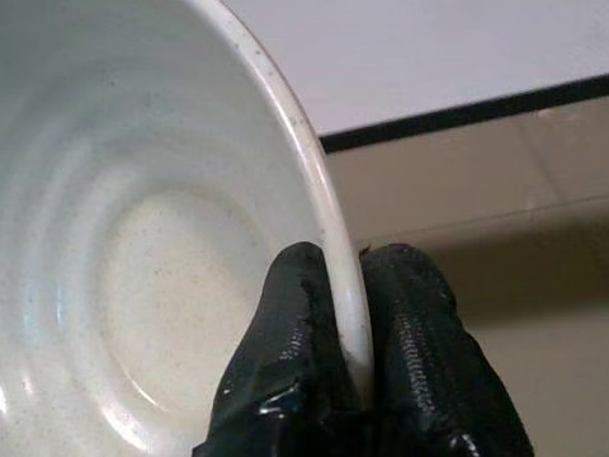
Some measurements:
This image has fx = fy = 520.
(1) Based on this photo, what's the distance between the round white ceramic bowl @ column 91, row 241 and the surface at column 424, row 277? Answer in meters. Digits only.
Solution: 0.106
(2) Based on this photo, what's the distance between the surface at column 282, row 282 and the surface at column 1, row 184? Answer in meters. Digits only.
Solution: 0.112
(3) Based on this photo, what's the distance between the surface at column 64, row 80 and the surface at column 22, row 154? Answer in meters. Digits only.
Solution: 0.028
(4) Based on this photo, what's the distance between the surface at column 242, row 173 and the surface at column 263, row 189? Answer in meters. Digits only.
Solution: 0.007
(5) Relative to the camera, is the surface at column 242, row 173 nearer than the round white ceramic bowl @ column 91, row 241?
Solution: yep
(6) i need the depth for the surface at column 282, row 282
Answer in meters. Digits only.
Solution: 0.074
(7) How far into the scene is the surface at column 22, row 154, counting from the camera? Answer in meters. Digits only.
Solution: 0.143
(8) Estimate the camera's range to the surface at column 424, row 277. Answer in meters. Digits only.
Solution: 0.077
